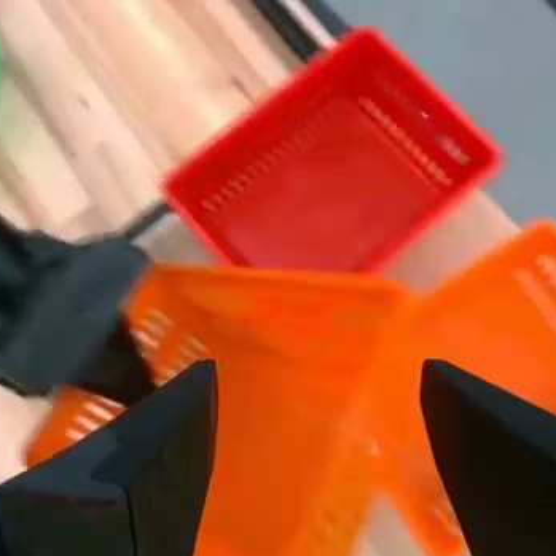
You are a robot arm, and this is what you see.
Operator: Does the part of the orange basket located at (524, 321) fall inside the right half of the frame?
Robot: yes
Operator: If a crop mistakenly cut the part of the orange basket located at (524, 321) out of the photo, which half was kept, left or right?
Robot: left
